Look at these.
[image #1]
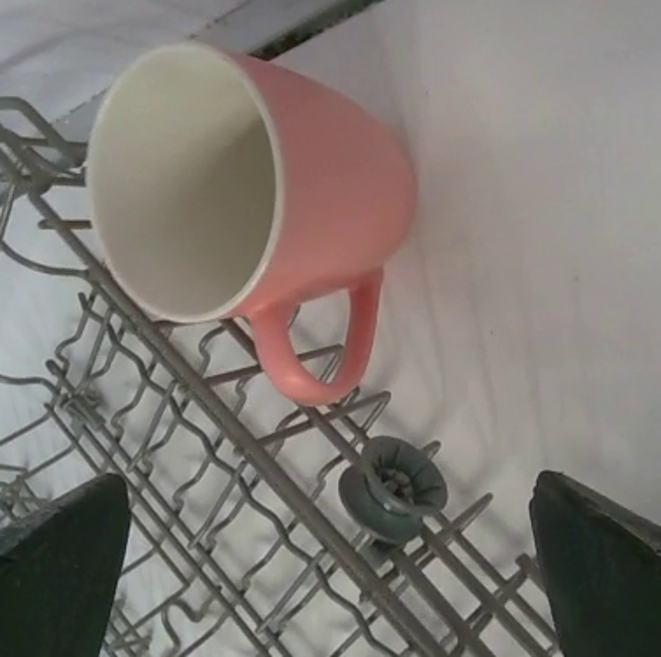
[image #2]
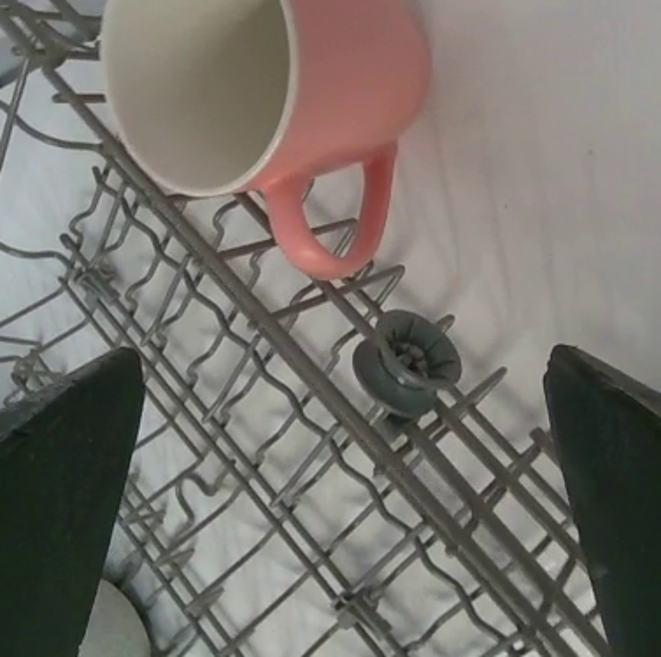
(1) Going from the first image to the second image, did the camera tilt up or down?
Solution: Down
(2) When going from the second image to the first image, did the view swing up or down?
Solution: Up
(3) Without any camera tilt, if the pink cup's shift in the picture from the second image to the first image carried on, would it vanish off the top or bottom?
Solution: Bottom
